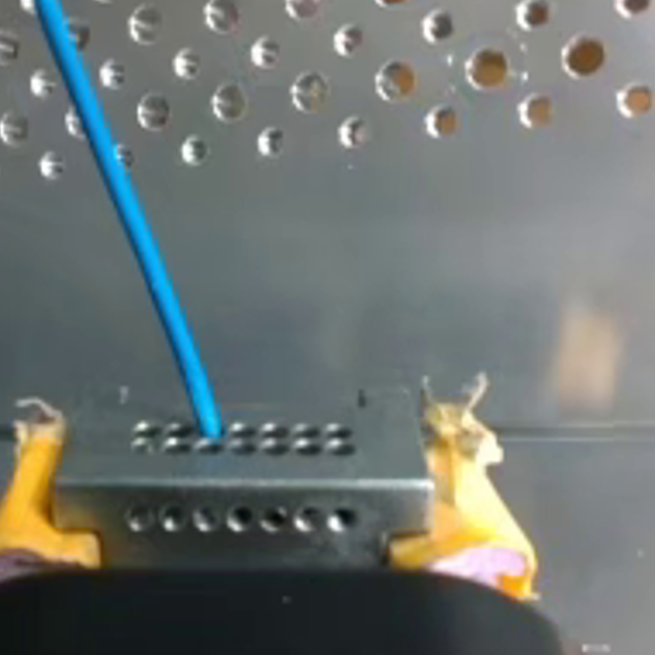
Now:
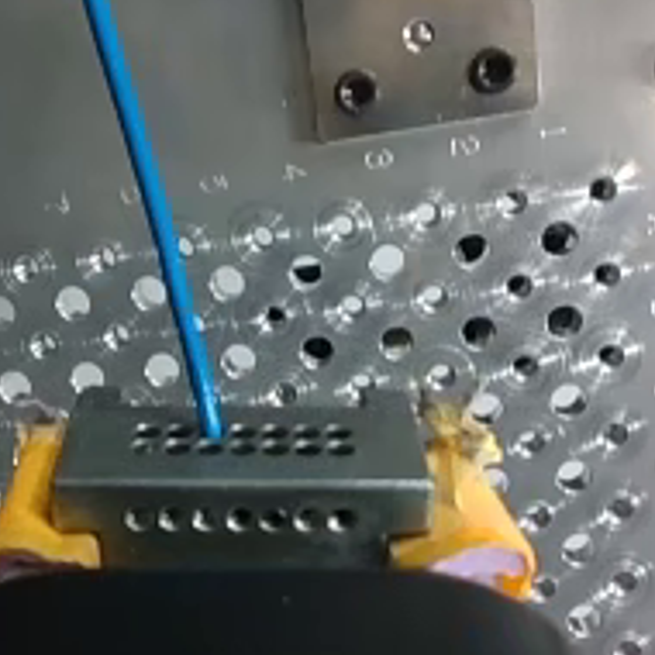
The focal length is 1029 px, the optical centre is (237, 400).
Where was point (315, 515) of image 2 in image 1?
moved
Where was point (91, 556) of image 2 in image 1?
moved
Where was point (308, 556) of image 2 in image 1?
moved
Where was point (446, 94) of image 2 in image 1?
out of view
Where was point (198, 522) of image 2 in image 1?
moved
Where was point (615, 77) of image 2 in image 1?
out of view
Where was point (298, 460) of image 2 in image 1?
moved
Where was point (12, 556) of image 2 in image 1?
on the gripper
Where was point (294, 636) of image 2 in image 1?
on the gripper
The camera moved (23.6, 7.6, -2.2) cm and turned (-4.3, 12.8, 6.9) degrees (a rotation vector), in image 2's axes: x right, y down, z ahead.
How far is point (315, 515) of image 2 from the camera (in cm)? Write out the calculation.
In image 1: it moved, so can't triangulate
Depth by eye ≈ 12.0 cm
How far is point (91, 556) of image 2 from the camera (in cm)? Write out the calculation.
In image 1: it moved, so can't triangulate
Depth by eye ≈ 11.9 cm
